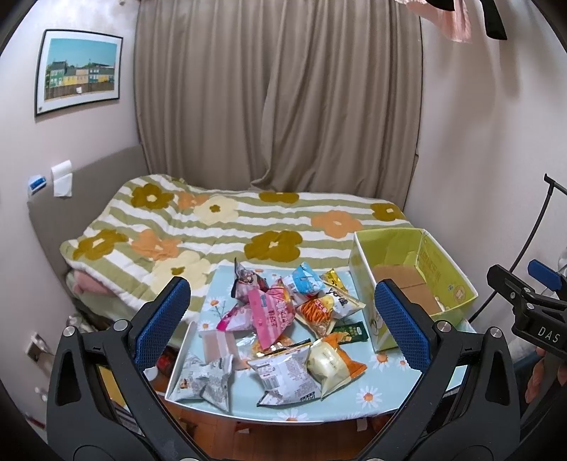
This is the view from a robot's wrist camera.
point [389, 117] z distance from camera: 52.7 inches
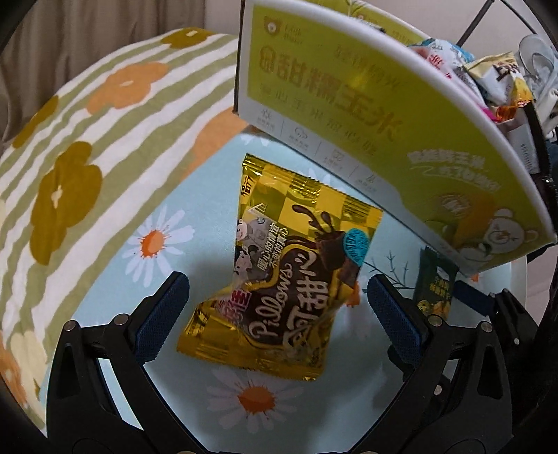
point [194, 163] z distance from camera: 14.4 inches
